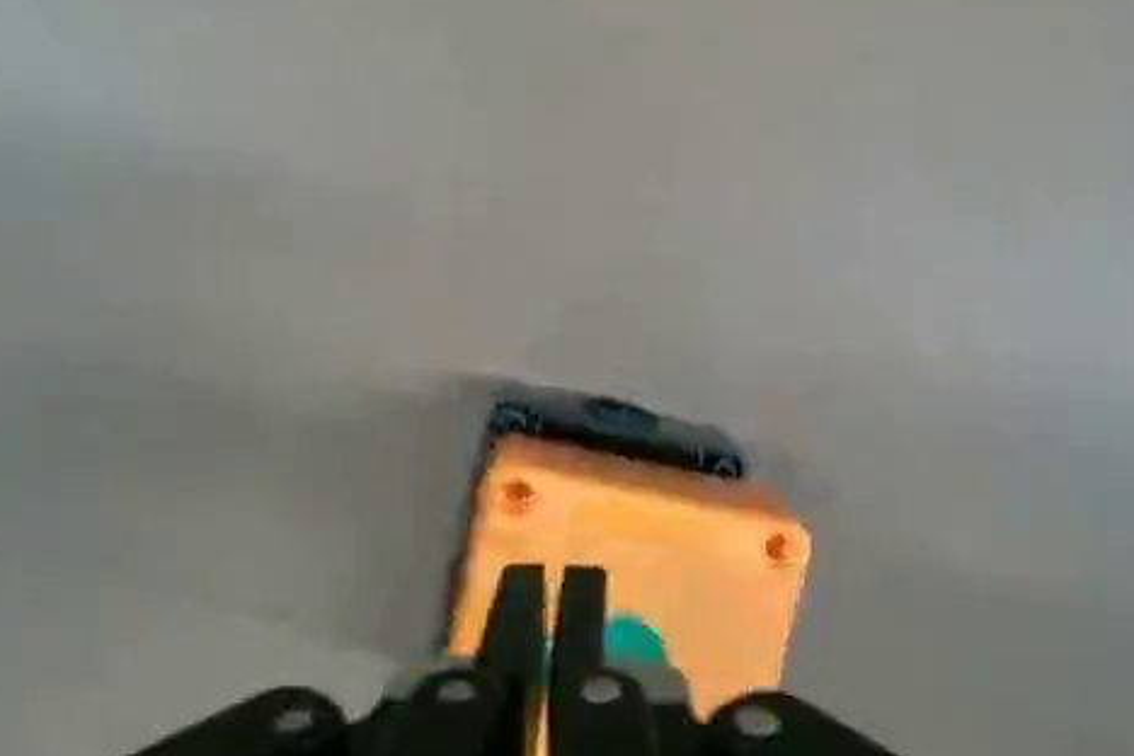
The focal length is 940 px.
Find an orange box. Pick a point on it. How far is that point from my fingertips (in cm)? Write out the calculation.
Where the fingertips would meet: pixel (557, 616), depth ~ 15.6 cm
Orange box: pixel (703, 553), depth ~ 19.1 cm
Ahead = object depth - fingertip depth = 19.1 - 15.6 = 3.5 cm
Right of the fingertips ~ 2.8 cm
Down from the fingertips ~ -0.1 cm
Total distance = sqrt(ahead**2 + right**2 + down**2) = sqrt(3.5**2 + 2.8**2 + (-0.1)**2) = 4.5 cm
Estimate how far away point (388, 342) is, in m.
0.278
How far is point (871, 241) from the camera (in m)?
0.283
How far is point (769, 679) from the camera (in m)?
0.196
